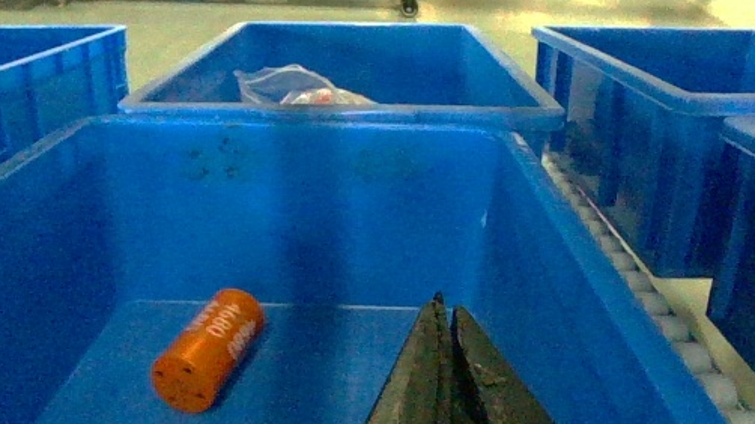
What width must the gripper clear to close on the orange cap? Report lengths in centimetres.
Answer: 4.3 cm
How far away does the orange cap sit from the point where this was shot? Report lengths in centimetres.
Answer: 39.6 cm
how big is the orange cap lengthwise
Report lengths in centimetres.
Answer: 9.3 cm
